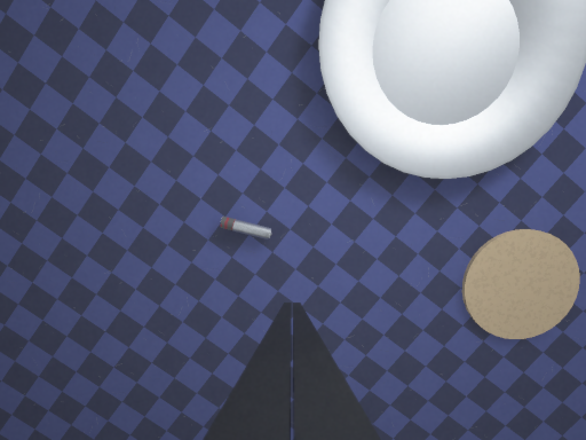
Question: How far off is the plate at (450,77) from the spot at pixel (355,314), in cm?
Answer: 22 centimeters

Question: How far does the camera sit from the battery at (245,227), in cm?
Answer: 24 centimeters

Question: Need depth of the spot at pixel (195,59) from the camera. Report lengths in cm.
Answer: 23 centimeters

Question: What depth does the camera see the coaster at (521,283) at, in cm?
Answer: 25 centimeters

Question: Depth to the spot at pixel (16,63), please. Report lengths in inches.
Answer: 9 inches

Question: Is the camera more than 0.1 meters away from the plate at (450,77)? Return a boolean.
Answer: true

